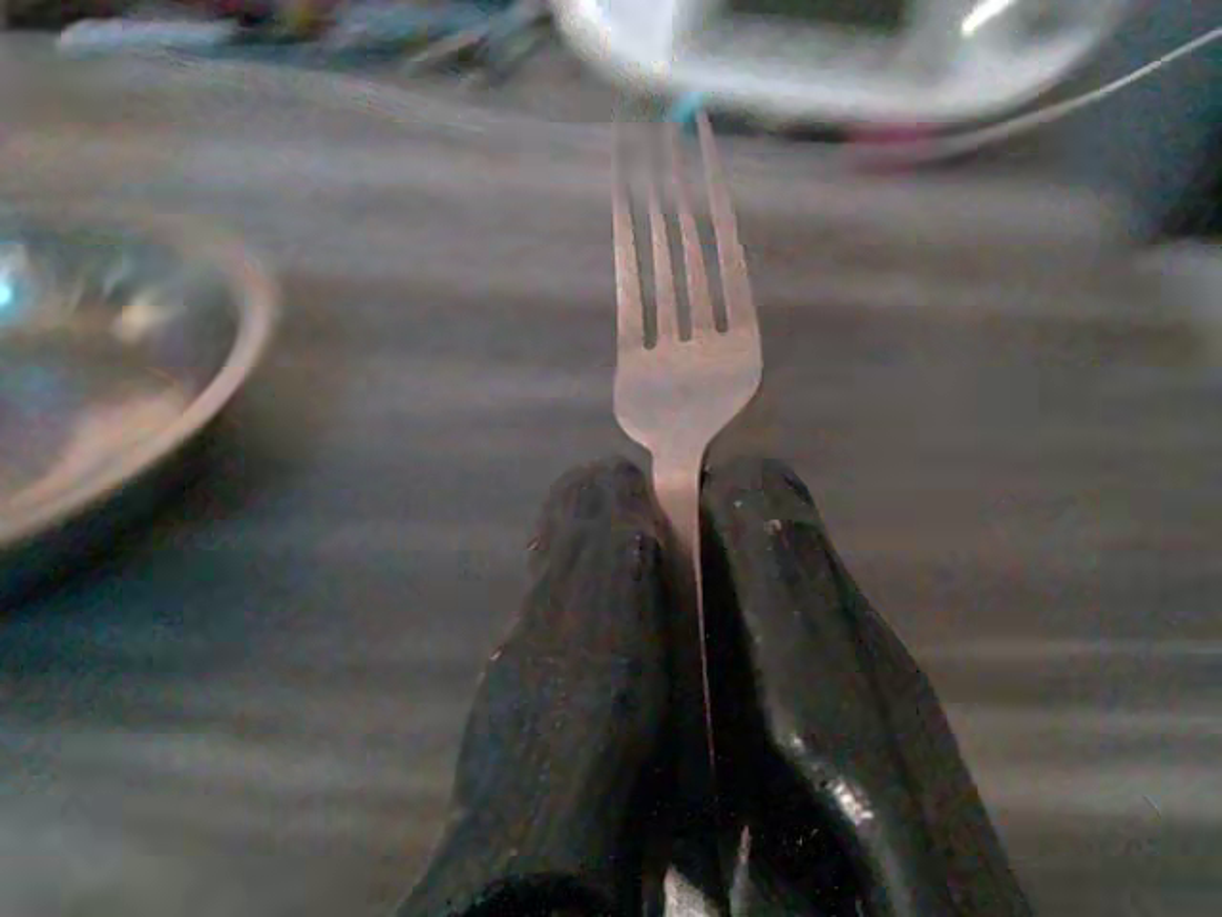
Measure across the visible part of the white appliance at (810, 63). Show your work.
Physical size ≈ 21.3 cm
Opposite edges: (592, 63), (1081, 63)
Size in pixels = 1081 - 592 = 489 px
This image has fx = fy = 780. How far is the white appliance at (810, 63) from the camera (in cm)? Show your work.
Distance from the camera = focal length * physical size / size in pixels = 780 * 21.3 / 489 = 34.0 cm
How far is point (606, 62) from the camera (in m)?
0.351
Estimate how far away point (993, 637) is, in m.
0.148
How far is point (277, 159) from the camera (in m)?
0.314
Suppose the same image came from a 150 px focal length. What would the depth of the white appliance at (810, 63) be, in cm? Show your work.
Distance from the camera = focal length * physical size / size in pixels = 150 * 21.3 / 489 = 6.5 cm
